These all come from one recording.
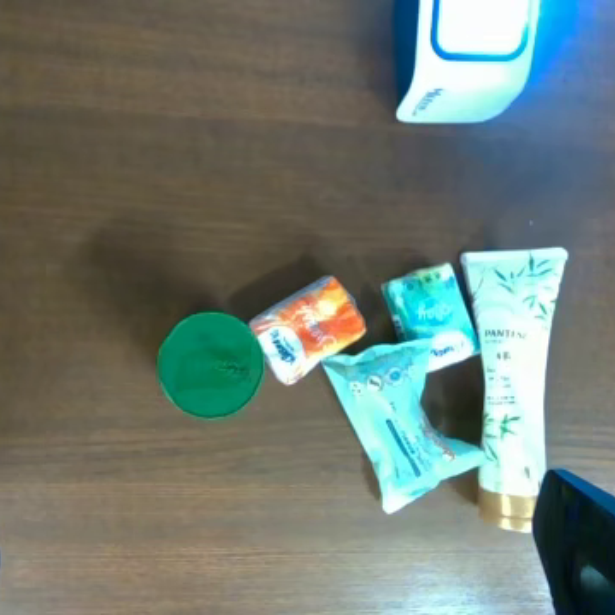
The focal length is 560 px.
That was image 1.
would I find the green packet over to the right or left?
Right.

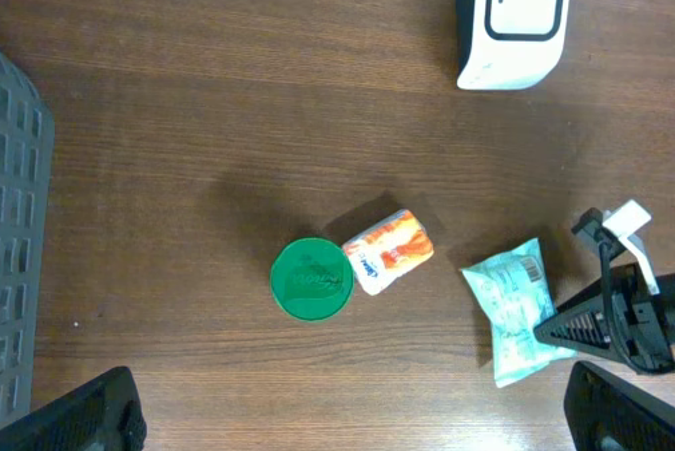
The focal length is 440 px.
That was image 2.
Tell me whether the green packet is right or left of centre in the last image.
Right.

